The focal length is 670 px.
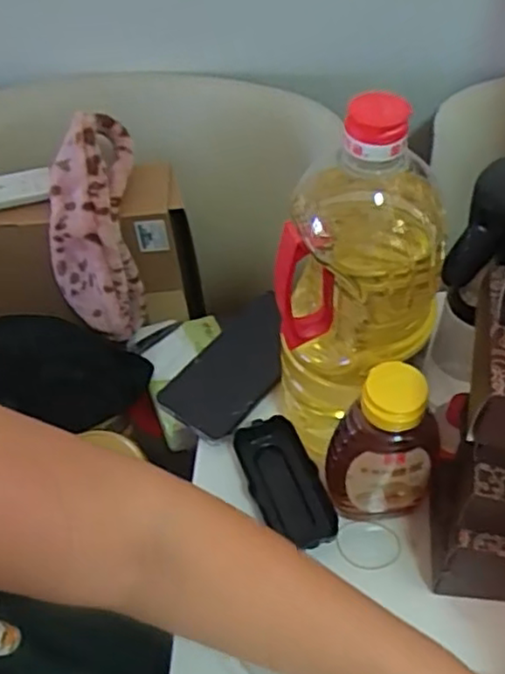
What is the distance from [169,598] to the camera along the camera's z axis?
14.78 inches

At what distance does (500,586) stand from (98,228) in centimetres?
45.7

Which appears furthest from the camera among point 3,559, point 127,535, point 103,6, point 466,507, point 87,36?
point 87,36

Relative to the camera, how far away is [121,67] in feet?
2.42

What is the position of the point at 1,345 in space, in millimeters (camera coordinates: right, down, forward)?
(-253, 9, 676)

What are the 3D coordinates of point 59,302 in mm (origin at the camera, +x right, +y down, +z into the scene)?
(-220, -40, 767)

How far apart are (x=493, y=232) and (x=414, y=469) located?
0.16m

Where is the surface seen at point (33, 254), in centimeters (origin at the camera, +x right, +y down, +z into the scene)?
(-22.8, -8.5, 69.9)

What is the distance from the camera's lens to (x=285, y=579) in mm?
391

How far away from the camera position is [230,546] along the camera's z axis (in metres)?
0.39

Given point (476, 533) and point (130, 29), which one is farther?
point (130, 29)

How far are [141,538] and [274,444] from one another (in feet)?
0.66

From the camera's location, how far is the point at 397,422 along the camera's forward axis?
41.0 centimetres

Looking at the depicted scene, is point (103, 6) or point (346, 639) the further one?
point (103, 6)

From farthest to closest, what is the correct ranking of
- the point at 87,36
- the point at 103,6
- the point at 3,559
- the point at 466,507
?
1. the point at 87,36
2. the point at 103,6
3. the point at 466,507
4. the point at 3,559

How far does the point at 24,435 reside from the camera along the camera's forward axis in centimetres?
33.1

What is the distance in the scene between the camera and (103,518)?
0.35 meters

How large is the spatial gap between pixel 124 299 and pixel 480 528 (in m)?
0.41

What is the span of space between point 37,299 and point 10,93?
23.5cm

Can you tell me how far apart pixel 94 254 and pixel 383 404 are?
0.36m

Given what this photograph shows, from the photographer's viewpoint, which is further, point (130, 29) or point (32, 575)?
point (130, 29)

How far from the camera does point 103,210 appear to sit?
25.22 inches

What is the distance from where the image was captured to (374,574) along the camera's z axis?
491 millimetres
